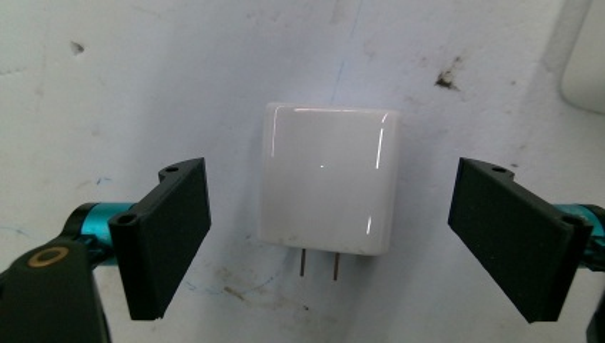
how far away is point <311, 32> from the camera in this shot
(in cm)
Around 12.3 cm

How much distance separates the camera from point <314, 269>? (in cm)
Around 13.5 cm

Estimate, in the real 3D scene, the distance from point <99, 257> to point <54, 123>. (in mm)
Around 102 mm

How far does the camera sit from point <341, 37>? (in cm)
Around 12.2 cm

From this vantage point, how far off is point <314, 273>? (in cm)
Around 13.5 cm

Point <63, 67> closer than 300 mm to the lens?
Yes

